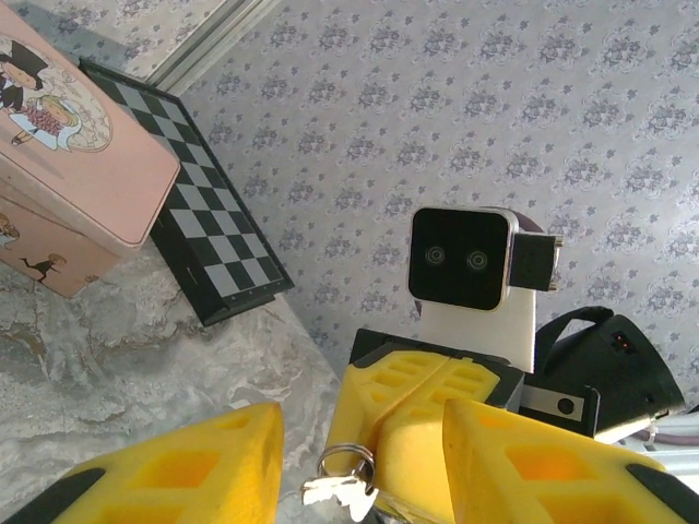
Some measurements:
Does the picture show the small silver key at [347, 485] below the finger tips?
Yes.

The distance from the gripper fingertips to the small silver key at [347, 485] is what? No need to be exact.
Looks like 2 centimetres.

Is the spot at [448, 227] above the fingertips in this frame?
Yes.

